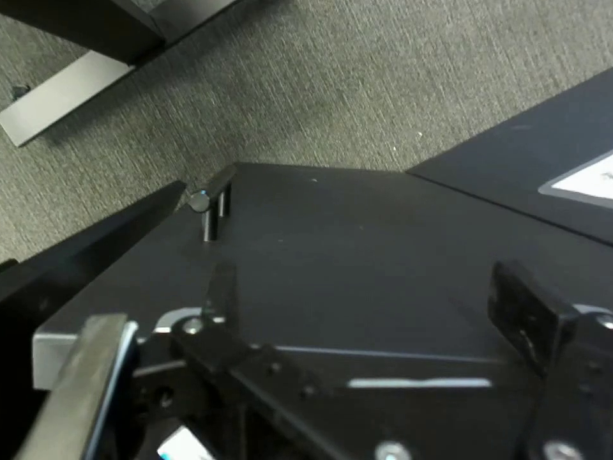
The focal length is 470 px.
Depth reading at the carpet at <295, 96>, in centimetres? Answer in a sentence.

The picture puts the carpet at <295, 96> at a depth of 95 cm.

Please report the distance between the lens and pixel <152, 57>. [centimetres] Tell me briefly.

The scene depth at pixel <152, 57> is 87 cm.

Where along the depth axis is pixel <459, 283>, counting from the camera, in centimetres? Tell me briefly.

The scene depth at pixel <459, 283> is 24 cm.

Estimate the real-world distance between pixel <189, 69> and the carpet at <295, 96>. [centimetres] Answer in a sentence.

The vector from pixel <189, 69> to the carpet at <295, 96> has a length of 22 cm.

what depth is pixel <235, 153> at
[centimetres] Tell me briefly.

Pixel <235, 153> has a depth from the camera of 98 cm.

Checking: how far is pixel <189, 69> from my camera right now, in centimetres? Tell me briefly.

The depth of pixel <189, 69> is 94 cm.

What's the length of the vector from pixel <459, 283> to pixel <352, 37>, in centimetres? Tell me briefly.

The distance of pixel <459, 283> from pixel <352, 37> is about 80 cm.

Estimate the camera's range to pixel <352, 37>. [centimetres] Tell me briefly.

The picture puts pixel <352, 37> at a depth of 92 cm.

